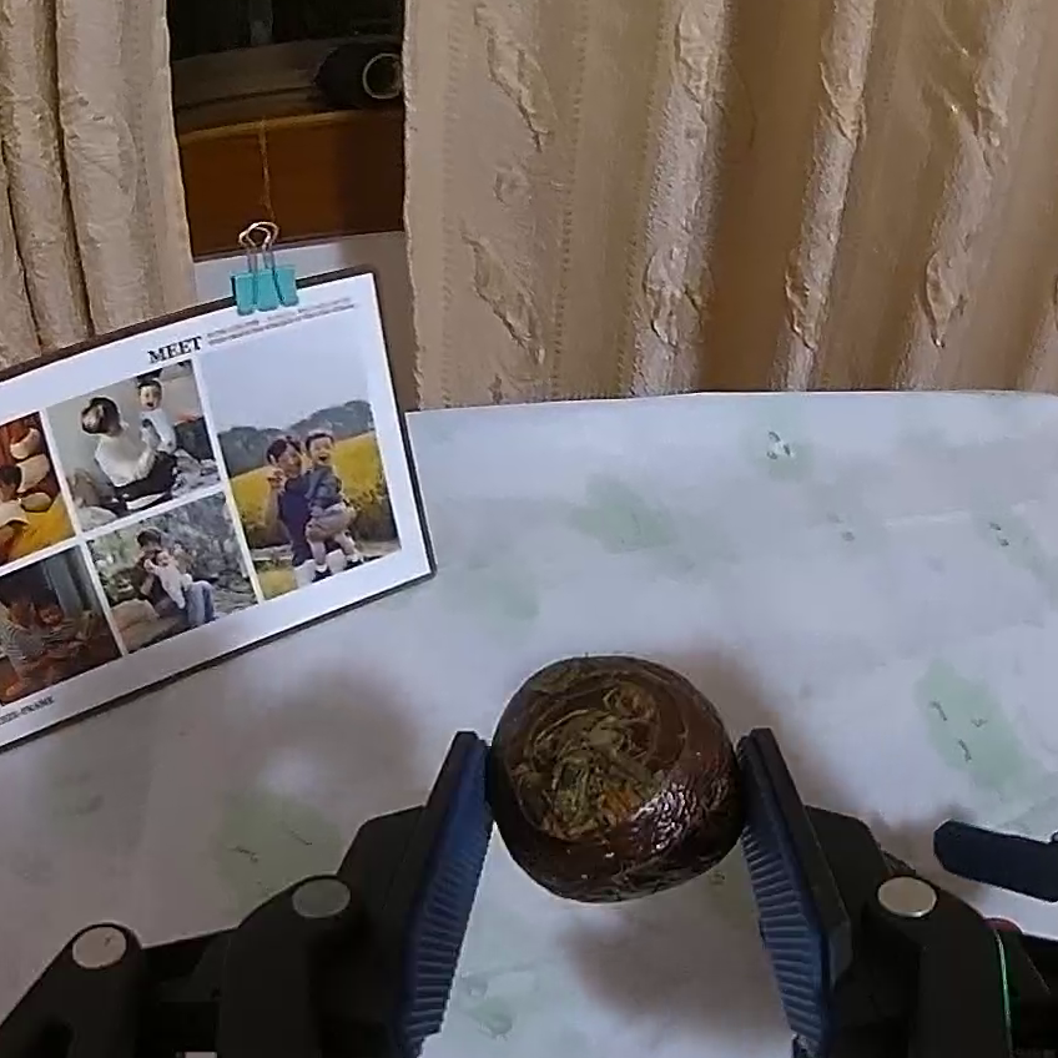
In this image, the depth of the white cloth at pixel column 881, row 579 is roughly 37.4 cm.
The nearer to the camera, of the clipped photo board at pixel column 139, row 505 and the dark brown round fruit at pixel column 610, row 759, is the dark brown round fruit.
The span of the dark brown round fruit at pixel column 610, row 759 from edge to edge is 3.7 cm.
Going straight from the white cloth at pixel column 881, row 579 to the clipped photo board at pixel column 139, row 505 covers 34.2 cm.
